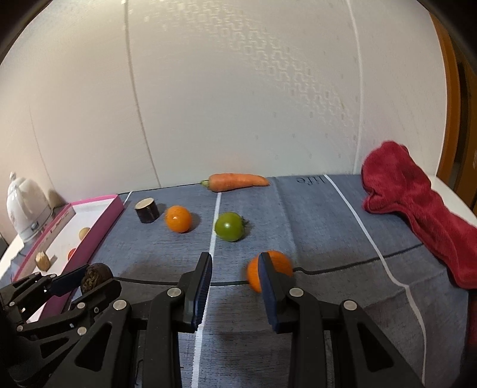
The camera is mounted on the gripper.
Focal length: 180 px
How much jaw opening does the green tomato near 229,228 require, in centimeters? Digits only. 3.3
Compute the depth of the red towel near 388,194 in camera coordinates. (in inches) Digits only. 7.8
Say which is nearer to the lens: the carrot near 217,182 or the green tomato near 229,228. green tomato
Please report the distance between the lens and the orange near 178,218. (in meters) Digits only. 0.220
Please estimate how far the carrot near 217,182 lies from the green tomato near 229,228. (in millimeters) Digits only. 115
